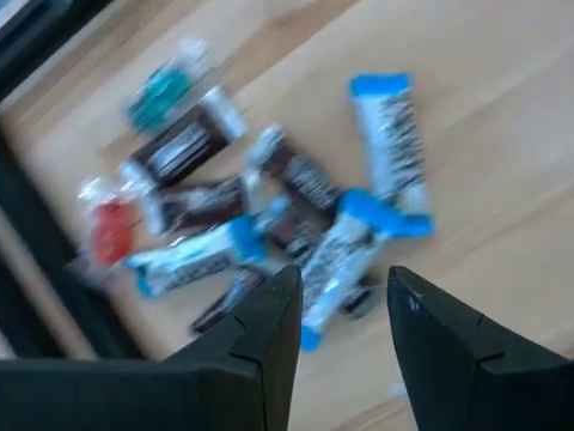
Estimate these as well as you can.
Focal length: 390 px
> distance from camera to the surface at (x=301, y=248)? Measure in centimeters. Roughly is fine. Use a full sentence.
From the lens, the surface at (x=301, y=248) is about 23 centimeters away.
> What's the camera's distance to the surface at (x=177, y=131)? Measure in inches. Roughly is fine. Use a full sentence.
From where the picture was taken, the surface at (x=177, y=131) is about 10 inches away.
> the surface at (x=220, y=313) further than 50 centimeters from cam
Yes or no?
no
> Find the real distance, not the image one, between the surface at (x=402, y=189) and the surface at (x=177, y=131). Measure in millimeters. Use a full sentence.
The actual distance between the surface at (x=402, y=189) and the surface at (x=177, y=131) is close to 140 millimeters.
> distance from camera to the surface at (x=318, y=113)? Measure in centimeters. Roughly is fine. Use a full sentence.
In camera coordinates, the surface at (x=318, y=113) has a depth of 23 centimeters.
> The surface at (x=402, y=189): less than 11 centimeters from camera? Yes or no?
no
